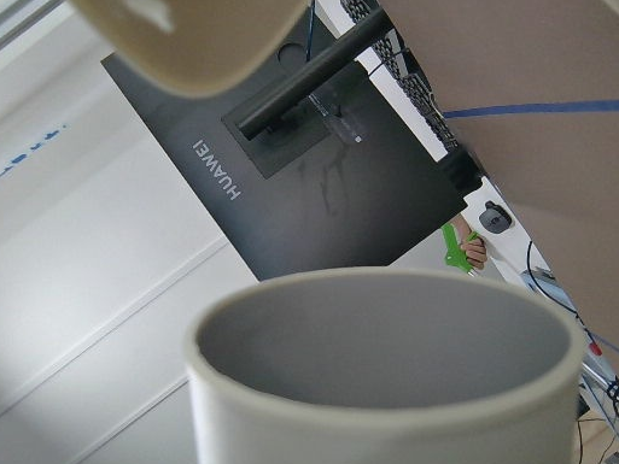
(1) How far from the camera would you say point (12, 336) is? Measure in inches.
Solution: Roughly 103.5 in
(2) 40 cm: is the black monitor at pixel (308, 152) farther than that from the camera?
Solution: Yep
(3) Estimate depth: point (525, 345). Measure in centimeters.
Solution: Roughly 13.0 cm
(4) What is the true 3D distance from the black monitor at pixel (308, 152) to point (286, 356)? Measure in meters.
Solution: Roughly 0.703 m
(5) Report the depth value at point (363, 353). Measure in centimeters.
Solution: Roughly 15.4 cm
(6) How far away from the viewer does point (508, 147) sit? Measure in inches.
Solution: Roughly 24.9 in
